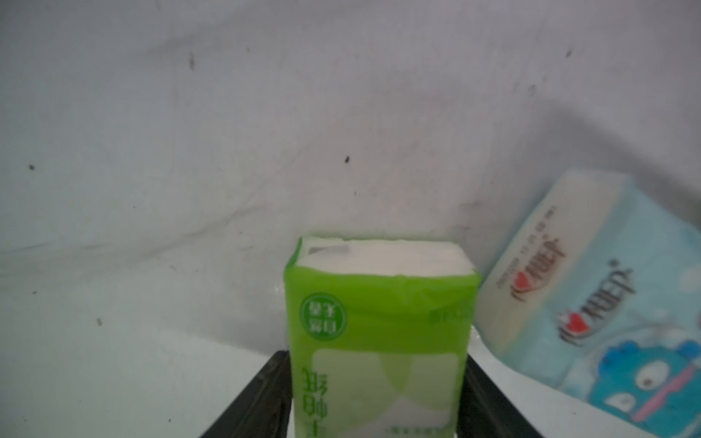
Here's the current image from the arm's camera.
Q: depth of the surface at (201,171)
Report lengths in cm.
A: 7.5 cm or so.
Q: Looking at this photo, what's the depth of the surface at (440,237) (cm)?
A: The surface at (440,237) sits about 8.1 cm away.
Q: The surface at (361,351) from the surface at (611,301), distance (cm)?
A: approx 6.3 cm
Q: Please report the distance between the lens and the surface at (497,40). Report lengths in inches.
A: Estimated at 2.5 in.
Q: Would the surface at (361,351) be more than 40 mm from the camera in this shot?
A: Yes.
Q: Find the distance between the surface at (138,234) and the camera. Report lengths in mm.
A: Somewhere near 81 mm.
